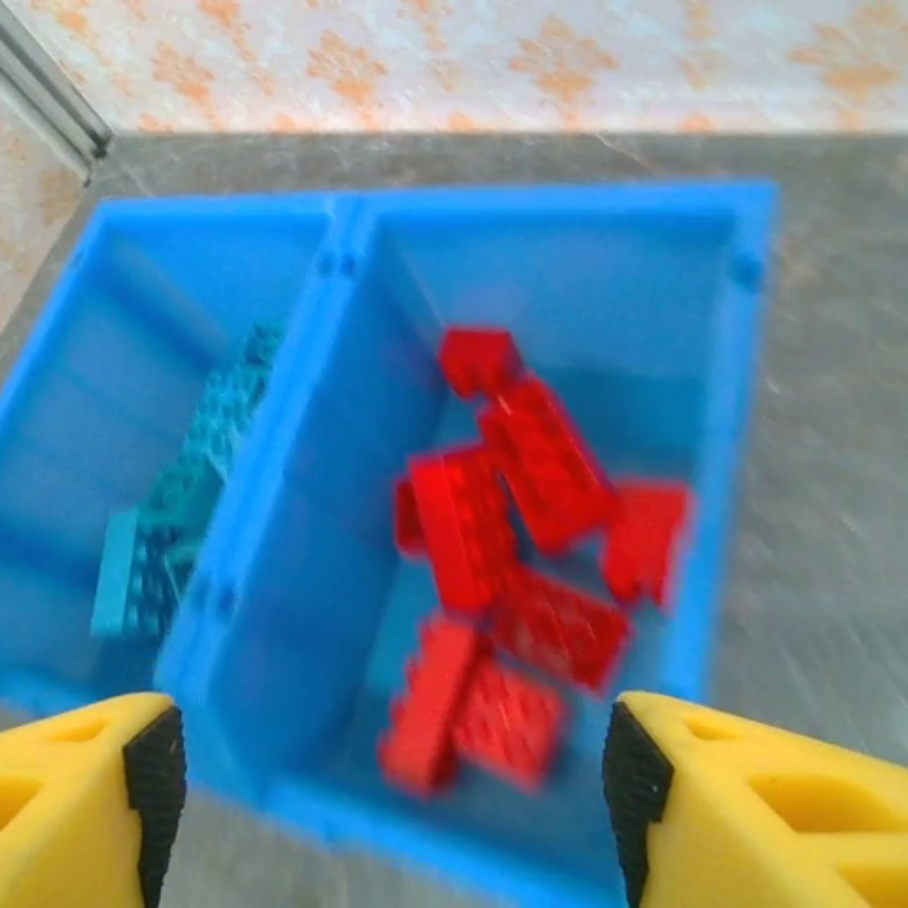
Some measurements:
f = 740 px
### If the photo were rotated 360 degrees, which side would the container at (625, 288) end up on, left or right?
Right

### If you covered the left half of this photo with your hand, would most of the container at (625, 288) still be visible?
Yes

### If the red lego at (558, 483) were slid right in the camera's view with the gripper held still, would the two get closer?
No

